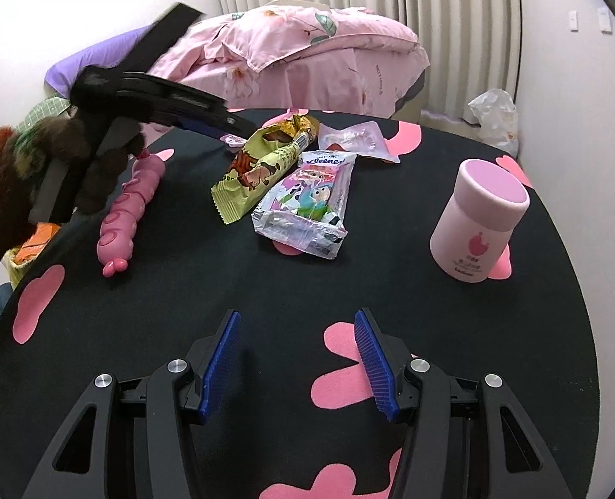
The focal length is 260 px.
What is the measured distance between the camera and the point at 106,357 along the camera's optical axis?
0.382 ft

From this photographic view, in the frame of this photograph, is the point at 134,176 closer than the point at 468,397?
No

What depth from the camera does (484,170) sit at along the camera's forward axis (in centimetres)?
12.6

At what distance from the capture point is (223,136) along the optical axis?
26.3cm

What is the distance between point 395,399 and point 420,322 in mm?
77

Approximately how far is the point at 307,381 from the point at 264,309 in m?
0.048

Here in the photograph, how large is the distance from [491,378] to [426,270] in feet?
0.330

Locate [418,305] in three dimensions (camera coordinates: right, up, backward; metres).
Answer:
(0.065, -0.033, -0.142)

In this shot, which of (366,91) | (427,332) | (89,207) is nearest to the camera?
(427,332)

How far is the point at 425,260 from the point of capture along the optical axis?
0.166 m

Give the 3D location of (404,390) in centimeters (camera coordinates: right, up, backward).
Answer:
(3.1, -4.4, -6.9)

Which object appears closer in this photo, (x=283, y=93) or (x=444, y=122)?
(x=283, y=93)

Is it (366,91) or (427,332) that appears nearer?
(427,332)

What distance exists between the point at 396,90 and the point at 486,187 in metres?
0.844

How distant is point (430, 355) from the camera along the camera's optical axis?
4.77 inches

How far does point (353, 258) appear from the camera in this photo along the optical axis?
16.8 cm

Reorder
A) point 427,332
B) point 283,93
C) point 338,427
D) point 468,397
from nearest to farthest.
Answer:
point 468,397 → point 338,427 → point 427,332 → point 283,93

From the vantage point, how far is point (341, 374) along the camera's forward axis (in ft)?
0.388

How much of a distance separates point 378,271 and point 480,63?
6.929ft

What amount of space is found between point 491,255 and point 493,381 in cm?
9.5

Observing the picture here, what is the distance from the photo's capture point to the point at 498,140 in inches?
45.42

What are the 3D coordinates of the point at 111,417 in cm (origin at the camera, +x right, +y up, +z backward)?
(-5.4, -4.8, -4.7)

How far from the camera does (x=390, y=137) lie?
0.959 feet
